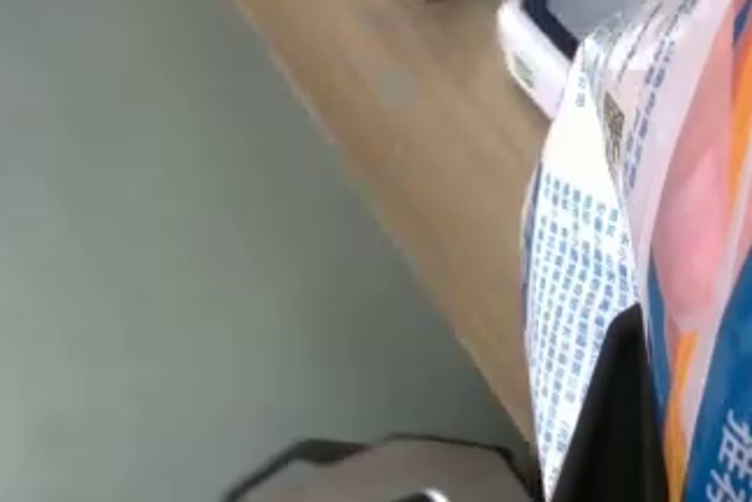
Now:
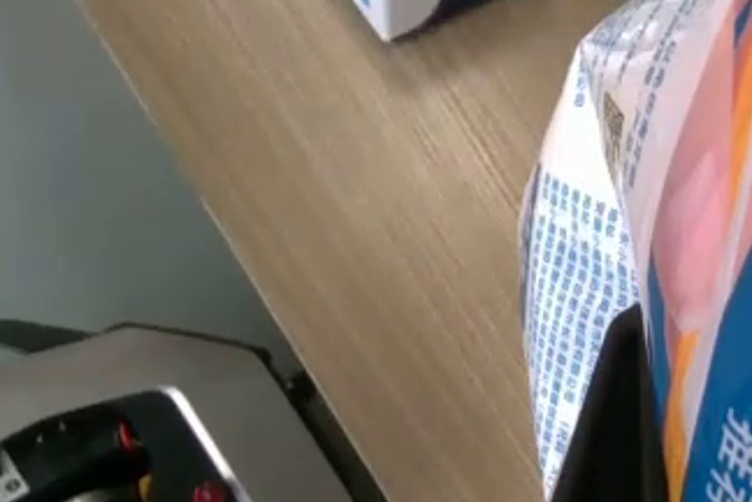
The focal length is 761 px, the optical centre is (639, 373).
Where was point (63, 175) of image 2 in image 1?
[342, 313]
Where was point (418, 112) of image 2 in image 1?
hidden
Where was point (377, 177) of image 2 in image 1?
hidden
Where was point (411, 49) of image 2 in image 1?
hidden
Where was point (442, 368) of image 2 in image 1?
hidden
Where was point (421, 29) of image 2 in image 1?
hidden
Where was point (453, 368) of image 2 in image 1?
hidden
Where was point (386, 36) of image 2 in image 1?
hidden
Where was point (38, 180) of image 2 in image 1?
[324, 320]
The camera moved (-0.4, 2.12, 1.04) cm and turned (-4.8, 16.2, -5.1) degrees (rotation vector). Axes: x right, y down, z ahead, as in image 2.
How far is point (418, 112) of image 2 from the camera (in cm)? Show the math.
In image 1: hidden, so can't triangulate
Depth ≈ 40.6 cm
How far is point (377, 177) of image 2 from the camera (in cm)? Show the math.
In image 1: hidden, so can't triangulate
Depth ≈ 39.3 cm
